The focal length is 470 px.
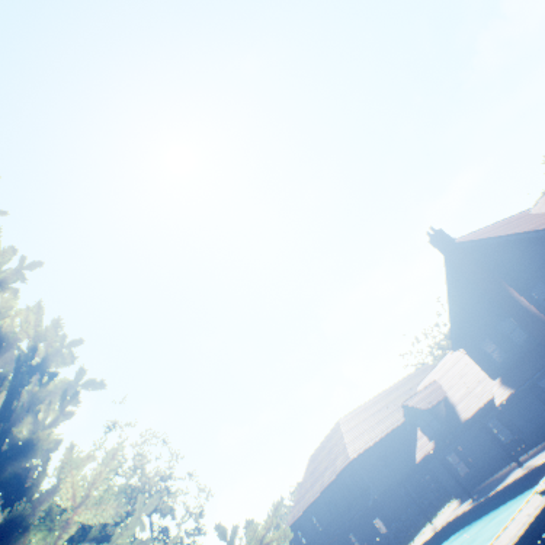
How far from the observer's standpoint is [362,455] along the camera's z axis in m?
42.9

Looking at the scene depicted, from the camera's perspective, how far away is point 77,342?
12.6ft

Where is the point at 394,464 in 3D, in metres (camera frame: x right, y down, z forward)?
(11.15, 17.38, 43.21)

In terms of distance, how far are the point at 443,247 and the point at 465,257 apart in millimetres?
1465

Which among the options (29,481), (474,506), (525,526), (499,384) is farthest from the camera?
(499,384)

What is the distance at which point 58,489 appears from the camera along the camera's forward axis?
3633 millimetres

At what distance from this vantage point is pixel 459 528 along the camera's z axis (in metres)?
27.5

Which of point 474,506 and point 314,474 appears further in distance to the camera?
point 314,474

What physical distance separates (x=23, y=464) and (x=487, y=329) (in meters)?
28.7

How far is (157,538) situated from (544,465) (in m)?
33.0

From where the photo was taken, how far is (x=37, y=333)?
10.7 feet

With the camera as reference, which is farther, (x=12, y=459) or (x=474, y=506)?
(x=474, y=506)

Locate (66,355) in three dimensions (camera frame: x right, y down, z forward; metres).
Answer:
(-1.78, 0.71, 4.04)

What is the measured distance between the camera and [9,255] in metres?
3.93

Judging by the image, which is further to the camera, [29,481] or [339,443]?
[339,443]

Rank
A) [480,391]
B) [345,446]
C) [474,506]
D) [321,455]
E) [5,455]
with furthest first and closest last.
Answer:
[321,455] > [345,446] > [480,391] > [474,506] > [5,455]

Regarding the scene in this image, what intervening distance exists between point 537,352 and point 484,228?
8.55 m

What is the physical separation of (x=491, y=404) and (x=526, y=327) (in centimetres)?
532

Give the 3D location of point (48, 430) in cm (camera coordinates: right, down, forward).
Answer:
(-176, 123, 370)

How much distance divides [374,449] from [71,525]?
44912 millimetres

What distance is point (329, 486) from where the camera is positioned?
151 feet

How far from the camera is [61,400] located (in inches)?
148

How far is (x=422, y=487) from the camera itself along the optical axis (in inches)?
1670
